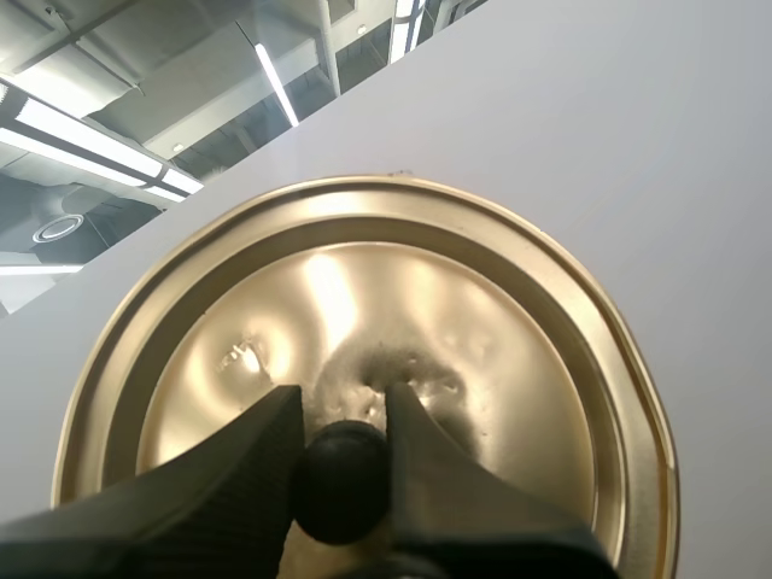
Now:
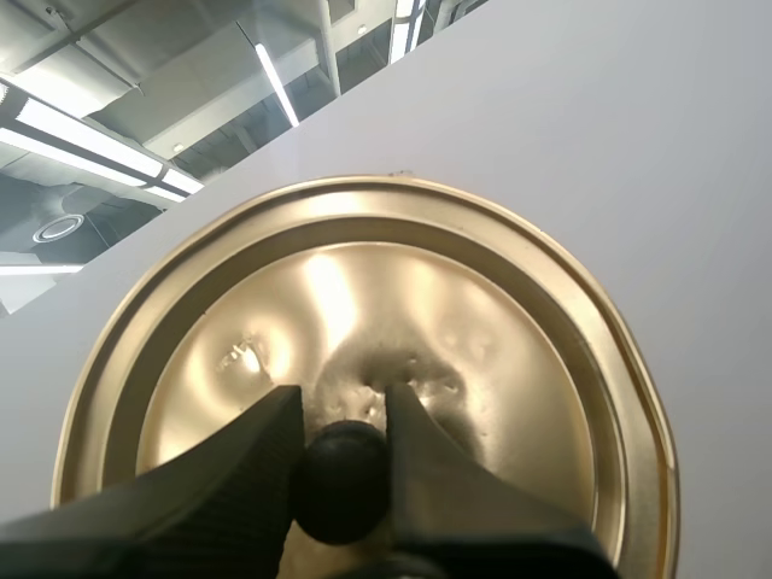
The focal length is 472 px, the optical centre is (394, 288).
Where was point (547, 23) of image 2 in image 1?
[547, 22]
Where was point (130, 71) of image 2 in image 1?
[130, 71]
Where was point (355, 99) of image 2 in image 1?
[355, 99]
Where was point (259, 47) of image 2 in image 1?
[259, 47]
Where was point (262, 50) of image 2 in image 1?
[262, 50]
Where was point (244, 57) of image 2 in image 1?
[243, 57]
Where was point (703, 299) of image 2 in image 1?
[705, 299]
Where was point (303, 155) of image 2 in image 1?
[303, 154]
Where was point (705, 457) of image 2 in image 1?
[707, 458]
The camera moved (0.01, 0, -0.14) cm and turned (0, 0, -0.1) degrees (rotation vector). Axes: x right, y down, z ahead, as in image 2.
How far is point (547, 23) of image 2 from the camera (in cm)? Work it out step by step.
Match in image 1: (547, 22)
Lens distortion: small
Corrected for the turn = (547, 22) rotated by (0, 0, 0.1) degrees = (547, 22)
Disparity in y = 22 − 23 = -1 px, too small to triangulate
Depth by eye ≈ 38.5 cm
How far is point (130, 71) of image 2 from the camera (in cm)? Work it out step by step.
Match in image 1: (130, 71)
Lens distortion: small
Corrected for the turn = (130, 71) rotated by (0, 0, 0.1) degrees = (130, 71)
Disparity in x = 130 − 130 = 0 px, too small to triangulate
Depth by eye ≈ 168.5 cm
